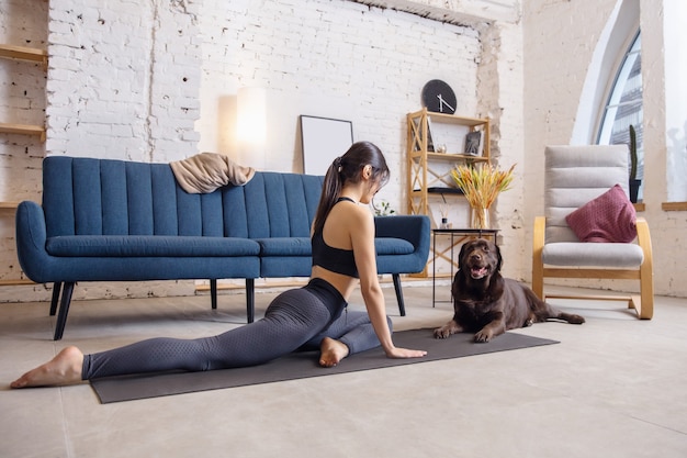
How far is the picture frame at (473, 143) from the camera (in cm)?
591.4
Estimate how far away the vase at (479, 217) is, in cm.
605.3
